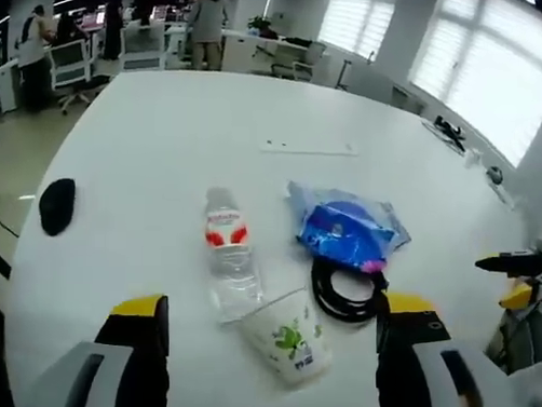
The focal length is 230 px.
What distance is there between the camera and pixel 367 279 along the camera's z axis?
0.30 metres

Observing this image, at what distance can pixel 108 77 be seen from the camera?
2.27 metres

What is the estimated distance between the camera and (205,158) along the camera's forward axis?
0.41 metres

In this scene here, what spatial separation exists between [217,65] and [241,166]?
2680 mm

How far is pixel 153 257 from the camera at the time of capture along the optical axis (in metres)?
0.25

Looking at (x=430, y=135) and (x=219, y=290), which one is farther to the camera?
(x=430, y=135)

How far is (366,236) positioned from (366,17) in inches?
158.08

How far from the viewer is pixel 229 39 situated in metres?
2.35

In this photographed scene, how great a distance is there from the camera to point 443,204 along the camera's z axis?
0.52m

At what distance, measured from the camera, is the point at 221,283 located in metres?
0.25

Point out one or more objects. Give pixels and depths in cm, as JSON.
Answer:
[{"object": "white table", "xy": [167, 122], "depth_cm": 46.5}]

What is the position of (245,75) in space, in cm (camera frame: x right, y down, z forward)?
(-11.1, -55.4, 87.1)

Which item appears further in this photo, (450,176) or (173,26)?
(173,26)

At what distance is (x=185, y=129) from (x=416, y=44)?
311.6 cm

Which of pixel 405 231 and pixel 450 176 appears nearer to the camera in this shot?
pixel 405 231

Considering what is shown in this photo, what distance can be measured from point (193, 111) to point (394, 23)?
11.107ft

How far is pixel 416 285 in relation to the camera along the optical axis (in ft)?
1.00

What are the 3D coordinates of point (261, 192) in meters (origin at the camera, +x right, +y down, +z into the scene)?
(-0.015, -0.018, 0.376)
